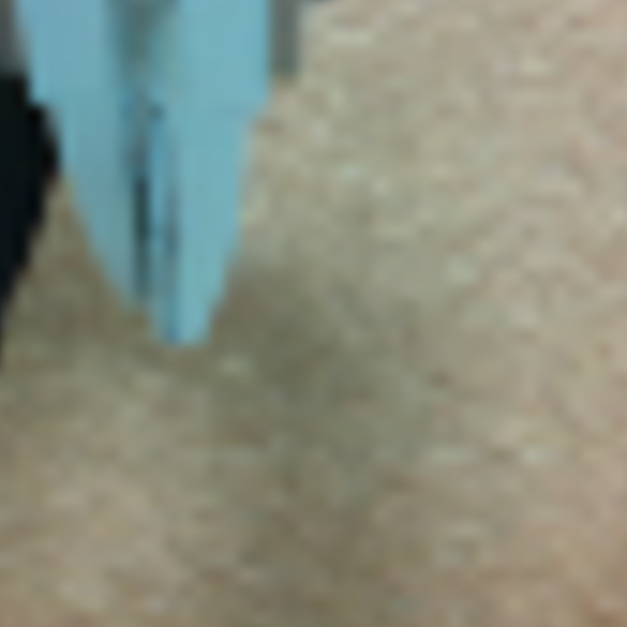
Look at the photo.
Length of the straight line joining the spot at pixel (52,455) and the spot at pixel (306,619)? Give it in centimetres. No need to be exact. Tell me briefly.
Straight line: 6cm.

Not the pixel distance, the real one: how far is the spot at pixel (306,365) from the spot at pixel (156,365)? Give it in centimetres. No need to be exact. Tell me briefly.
Around 3cm.

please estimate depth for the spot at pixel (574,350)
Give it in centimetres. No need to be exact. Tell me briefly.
33cm.

